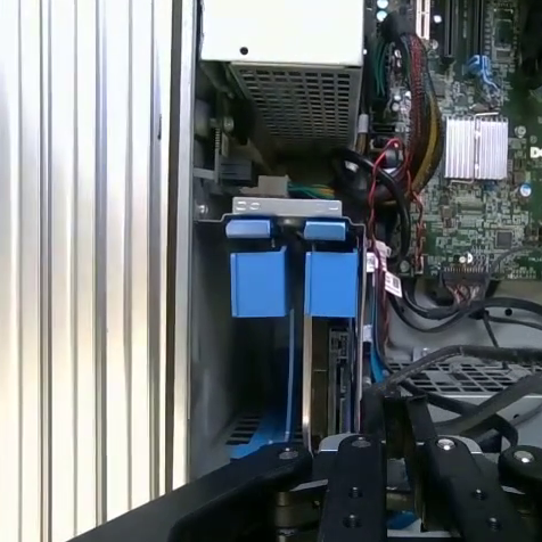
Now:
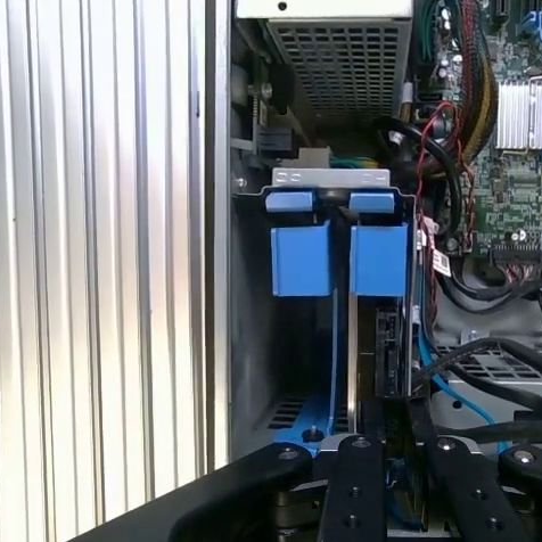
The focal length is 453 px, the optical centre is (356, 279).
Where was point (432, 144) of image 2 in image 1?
[383, 174]
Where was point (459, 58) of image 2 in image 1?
[410, 95]
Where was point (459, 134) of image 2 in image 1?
[408, 167]
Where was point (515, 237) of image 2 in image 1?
[462, 260]
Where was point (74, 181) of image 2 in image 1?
[29, 199]
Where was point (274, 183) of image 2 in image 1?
[235, 211]
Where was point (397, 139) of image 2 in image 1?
[353, 167]
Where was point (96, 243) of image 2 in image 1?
[51, 261]
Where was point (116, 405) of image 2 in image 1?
[68, 427]
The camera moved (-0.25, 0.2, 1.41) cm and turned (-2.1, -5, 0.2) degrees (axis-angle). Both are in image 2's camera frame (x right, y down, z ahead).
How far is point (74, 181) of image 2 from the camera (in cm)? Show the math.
Match in image 1: (29, 199)
Lens distortion: too large to triangulate
Depth by eye ~ 32.8 cm
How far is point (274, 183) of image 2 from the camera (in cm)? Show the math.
Match in image 1: (235, 211)
Lens distortion: small
With the camera's turn undone = (235, 211) rotated by (2.1, 5, -0.2) degrees = (276, 196)
Parallax in y = 196 - 183 = 13 px
Pixels from centre = 196 - 279 = -83 px
Depth = (focal length * move down - pixels from centre * move ahead) / parallax = (453 * 0.2 - (-83) * 1.41) / 13 = (90.6 - (-117.03)) / 13 = 207.63 / 13 = 16.0 cm
